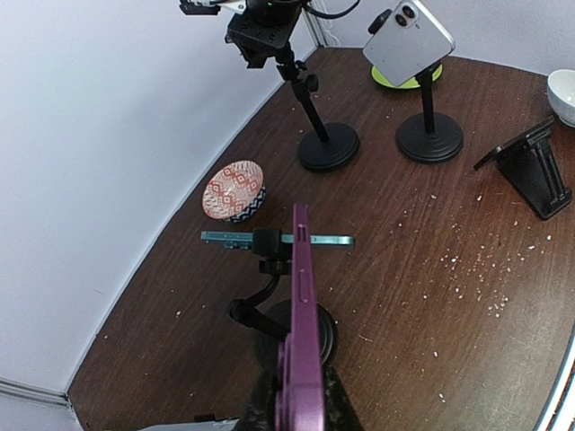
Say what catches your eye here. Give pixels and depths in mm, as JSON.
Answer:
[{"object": "purple phone", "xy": [296, 341], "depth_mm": 75}]

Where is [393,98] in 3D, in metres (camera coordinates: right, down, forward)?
(0.194, -0.249, 0.539)

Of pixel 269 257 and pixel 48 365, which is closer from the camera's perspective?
pixel 269 257

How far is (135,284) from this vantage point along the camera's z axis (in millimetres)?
554

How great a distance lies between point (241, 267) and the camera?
0.473 metres

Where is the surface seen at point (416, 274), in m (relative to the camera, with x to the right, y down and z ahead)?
(0.155, 0.063, 0.362)

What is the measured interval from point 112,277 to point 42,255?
167 millimetres

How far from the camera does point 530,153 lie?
1.182ft

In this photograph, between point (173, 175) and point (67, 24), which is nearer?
point (67, 24)

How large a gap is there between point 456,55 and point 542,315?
59.6cm

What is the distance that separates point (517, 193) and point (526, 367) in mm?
239

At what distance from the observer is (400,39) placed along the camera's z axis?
279 millimetres

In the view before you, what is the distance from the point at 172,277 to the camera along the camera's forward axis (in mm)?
521

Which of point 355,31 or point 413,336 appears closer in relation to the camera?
point 413,336

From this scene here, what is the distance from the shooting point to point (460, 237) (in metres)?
0.361

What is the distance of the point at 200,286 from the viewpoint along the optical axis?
485 millimetres

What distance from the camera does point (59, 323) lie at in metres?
0.482

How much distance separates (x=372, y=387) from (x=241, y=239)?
0.755ft
